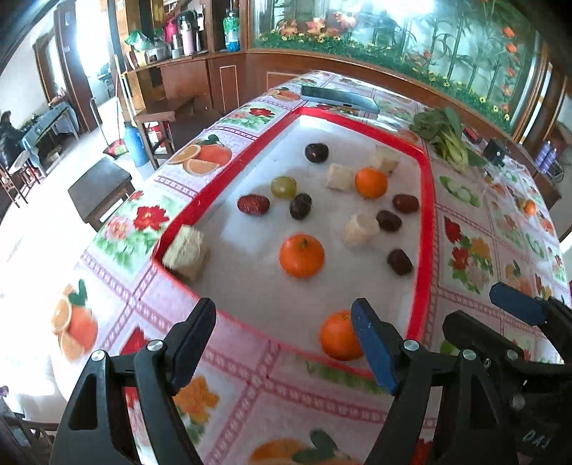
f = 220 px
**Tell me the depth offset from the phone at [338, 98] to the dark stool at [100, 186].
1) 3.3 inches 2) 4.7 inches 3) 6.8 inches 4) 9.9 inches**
4

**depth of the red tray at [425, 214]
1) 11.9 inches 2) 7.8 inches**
2

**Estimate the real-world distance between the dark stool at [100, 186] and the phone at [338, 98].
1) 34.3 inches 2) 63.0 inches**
1

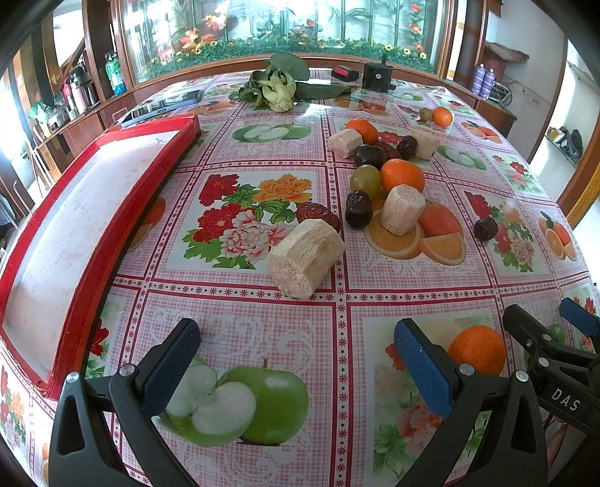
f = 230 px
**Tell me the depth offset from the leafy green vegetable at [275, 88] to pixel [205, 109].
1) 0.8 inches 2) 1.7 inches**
2

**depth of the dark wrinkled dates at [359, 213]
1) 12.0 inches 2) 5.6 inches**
2

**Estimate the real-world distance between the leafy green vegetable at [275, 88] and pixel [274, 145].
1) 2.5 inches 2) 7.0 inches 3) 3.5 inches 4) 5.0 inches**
4

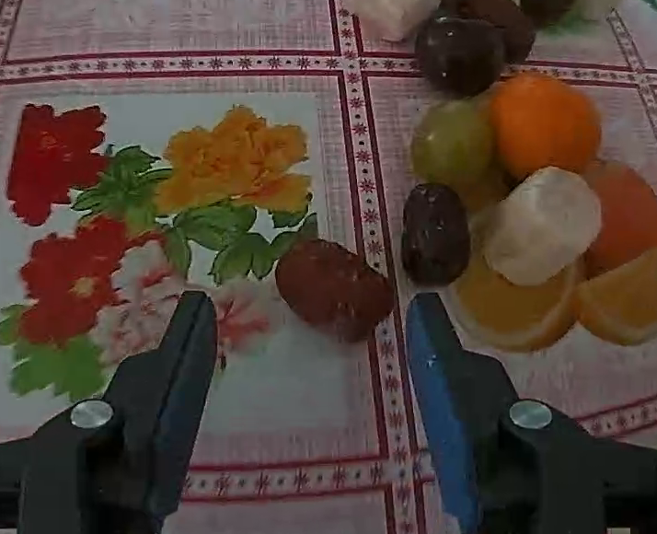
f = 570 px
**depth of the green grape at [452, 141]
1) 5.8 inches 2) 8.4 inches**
1

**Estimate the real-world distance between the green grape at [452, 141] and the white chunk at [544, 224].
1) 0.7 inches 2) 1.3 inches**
2

